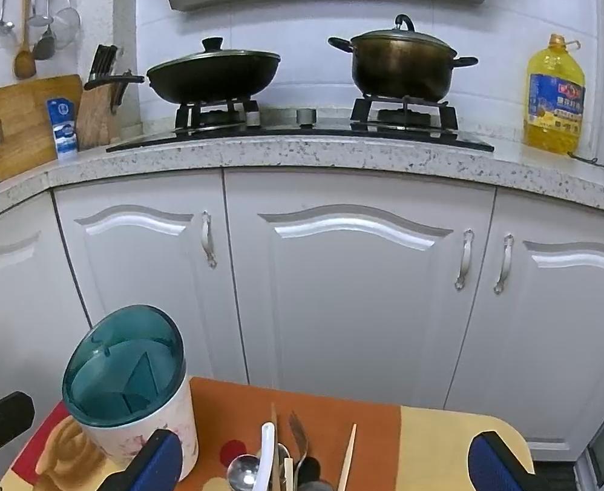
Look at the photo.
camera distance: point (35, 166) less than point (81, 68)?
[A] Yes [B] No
[A] Yes
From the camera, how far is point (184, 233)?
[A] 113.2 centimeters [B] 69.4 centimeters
[B] 69.4 centimeters
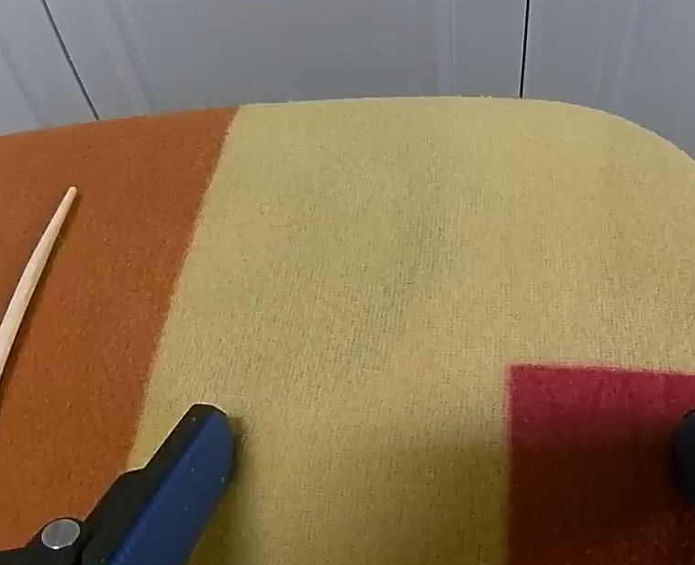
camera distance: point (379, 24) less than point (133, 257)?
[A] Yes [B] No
[B] No
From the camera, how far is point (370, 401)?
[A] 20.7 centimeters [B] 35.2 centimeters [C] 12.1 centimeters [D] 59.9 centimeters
[C] 12.1 centimeters
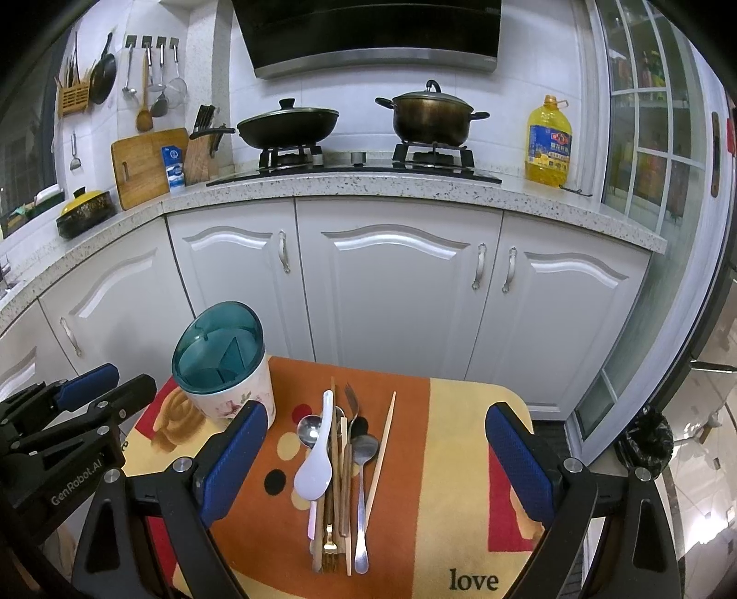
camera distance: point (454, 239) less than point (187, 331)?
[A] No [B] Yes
[A] No
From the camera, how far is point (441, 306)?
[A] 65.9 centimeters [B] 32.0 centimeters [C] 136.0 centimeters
[A] 65.9 centimeters
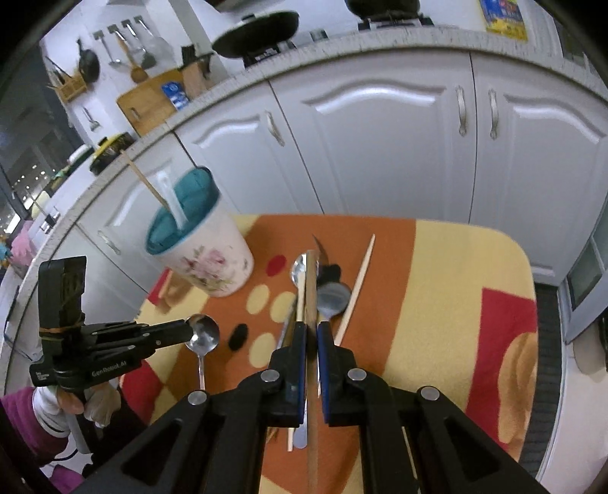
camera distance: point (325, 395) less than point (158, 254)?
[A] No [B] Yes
[B] Yes
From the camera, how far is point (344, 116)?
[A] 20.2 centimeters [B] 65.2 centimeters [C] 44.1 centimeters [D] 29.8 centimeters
[C] 44.1 centimeters
